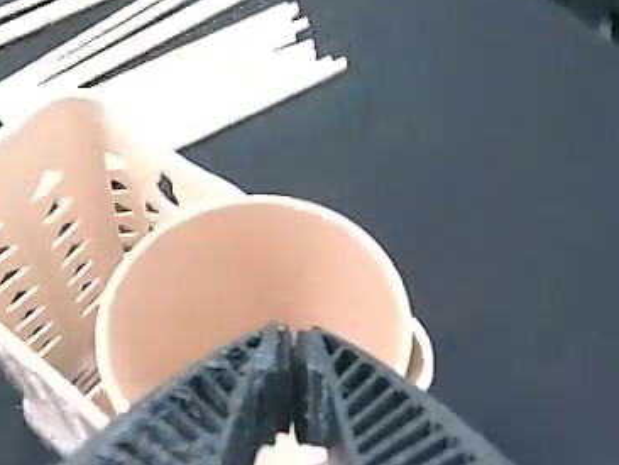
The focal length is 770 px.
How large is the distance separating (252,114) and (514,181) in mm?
152

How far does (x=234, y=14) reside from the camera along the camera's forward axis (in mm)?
468

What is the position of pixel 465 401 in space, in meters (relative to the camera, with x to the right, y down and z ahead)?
(0.074, 0.080, 0.361)

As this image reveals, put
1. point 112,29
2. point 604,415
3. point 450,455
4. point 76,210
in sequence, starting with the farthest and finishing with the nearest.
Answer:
point 112,29
point 604,415
point 76,210
point 450,455

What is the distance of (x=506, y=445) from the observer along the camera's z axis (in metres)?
0.35

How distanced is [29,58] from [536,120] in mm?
294

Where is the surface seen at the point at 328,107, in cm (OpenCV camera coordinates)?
(1.1, -7.2, 43.9)

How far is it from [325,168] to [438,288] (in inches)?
3.56

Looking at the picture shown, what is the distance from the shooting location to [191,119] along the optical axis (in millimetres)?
428

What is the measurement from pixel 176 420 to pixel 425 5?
0.42m

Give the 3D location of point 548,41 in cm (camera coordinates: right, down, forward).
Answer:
(15.1, -12.1, 47.7)

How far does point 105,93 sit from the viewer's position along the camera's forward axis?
431 mm

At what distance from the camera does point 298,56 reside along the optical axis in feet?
1.49

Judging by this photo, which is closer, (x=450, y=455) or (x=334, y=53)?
(x=450, y=455)

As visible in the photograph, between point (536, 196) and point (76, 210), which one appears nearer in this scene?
point (76, 210)

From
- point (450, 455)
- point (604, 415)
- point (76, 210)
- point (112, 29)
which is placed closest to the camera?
point (450, 455)

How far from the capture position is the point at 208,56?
1.476 ft

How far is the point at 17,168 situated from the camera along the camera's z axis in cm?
24.7

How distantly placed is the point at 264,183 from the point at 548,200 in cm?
15.7

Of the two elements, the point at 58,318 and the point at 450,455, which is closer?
the point at 450,455

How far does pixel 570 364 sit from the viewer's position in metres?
0.38

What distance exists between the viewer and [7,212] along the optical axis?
25.3cm

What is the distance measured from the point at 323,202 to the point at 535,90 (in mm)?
154
